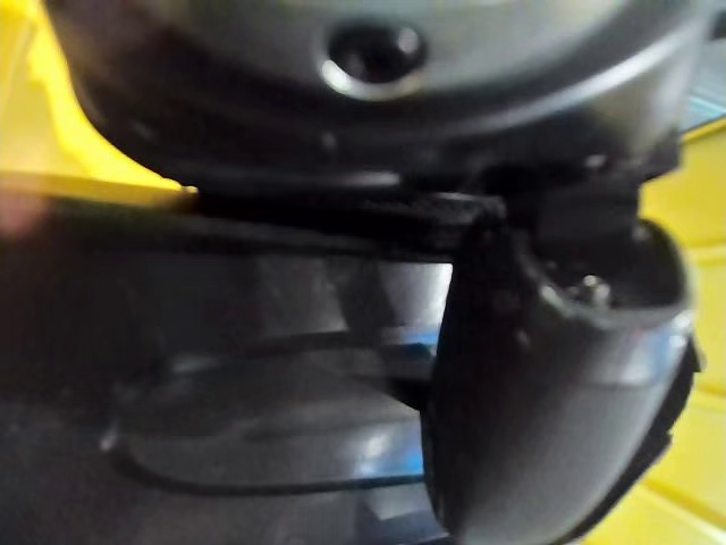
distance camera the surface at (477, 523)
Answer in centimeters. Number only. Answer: 6.4
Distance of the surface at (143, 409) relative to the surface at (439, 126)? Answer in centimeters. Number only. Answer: 8.0
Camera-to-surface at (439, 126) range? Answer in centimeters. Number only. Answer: 4.0
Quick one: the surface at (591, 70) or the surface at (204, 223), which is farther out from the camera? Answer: surface at (204, 223)
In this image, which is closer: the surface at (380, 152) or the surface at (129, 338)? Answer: surface at (380, 152)
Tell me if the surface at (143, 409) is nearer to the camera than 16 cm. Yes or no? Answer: Yes.
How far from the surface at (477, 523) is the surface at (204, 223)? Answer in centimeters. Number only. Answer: 7.5
